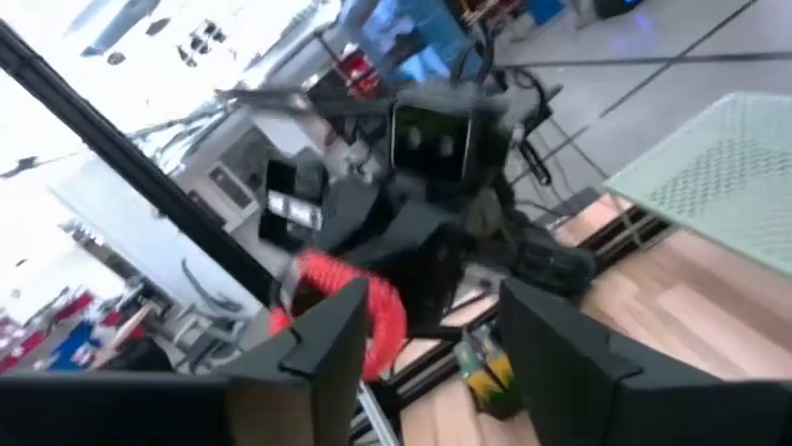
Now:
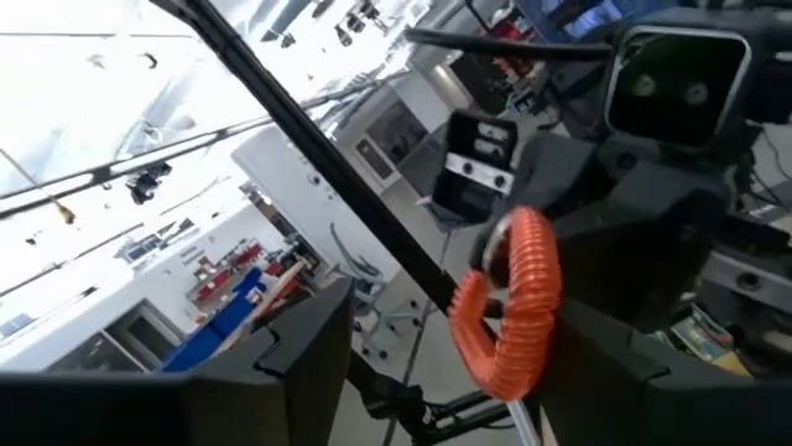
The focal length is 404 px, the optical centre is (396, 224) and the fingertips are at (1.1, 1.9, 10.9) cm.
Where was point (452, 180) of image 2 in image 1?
[274, 219]
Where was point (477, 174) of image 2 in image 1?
[295, 213]
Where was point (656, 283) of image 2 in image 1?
[430, 292]
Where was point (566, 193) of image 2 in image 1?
[361, 227]
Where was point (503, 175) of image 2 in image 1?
[315, 213]
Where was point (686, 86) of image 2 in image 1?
[440, 142]
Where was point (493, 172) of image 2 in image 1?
[308, 211]
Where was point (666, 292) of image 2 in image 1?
[435, 298]
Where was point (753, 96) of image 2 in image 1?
[481, 151]
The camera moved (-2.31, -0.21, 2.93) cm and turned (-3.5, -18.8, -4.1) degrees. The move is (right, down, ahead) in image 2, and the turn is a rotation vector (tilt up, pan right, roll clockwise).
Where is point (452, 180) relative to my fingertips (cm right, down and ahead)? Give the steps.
Match in image 1: (274, 219)
Lens distortion: small
Without the rotation = (274, 219) rotated by (3.5, 18.8, 4.1) degrees = (411, 191)
Disparity in x = 411 - 452 = -41 px
Pixels from centre = 411 - 396 = 15 px
Depth = (focal length * move right - pixels from centre * move ahead) / disparity = (404 * (-2.31) - 15 * 2.93) / (-41) = (-933.24 - 43.95) / (-41) = -977.19 / (-41) = 23.8 cm
Right of the camera = (x - centre x) * depth / focal length = (452 - 396) * 23.8 / 404 = 3.3 cm
Down from the camera = (y - centre y) * depth / focal length = (180 - 224) * 23.8 / 404 = -2.6 cm
From the fingertips = (right, down, depth) - fingertips = (3.3, -2.6, 23.8) - (1.1, 1.9, 10.9) = (2.2, -4.5, 12.9) cm
Between the fingers? no
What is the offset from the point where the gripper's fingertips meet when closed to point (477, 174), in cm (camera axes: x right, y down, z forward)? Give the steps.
Match in image 1: (295, 213)
Lens distortion: small
Without the rotation = (295, 213) rotated by (3.5, 18.8, 4.1) degrees = (431, 186)
Disparity in x = 431 - 477 = -46 px
Pixels from centre = 431 - 396 = 35 px
Depth = (focal length * move right - pixels from centre * move ahead) / disparity = (404 * (-2.31) - 35 * 2.93) / (-46) = (-933.24 - 102.55) / (-46) = -1035.79 / (-46) = 22.5 cm
Right of the camera = (x - centre x) * depth / focal length = (477 - 396) * 22.5 / 404 = 4.5 cm
Down from the camera = (y - centre y) * depth / focal length = (174 - 224) * 22.5 / 404 = -2.8 cm
From the fingertips = (right, down, depth) - fingertips = (4.5, -2.8, 22.5) - (1.1, 1.9, 10.9) = (3.4, -4.7, 11.6) cm
Between the fingers? no
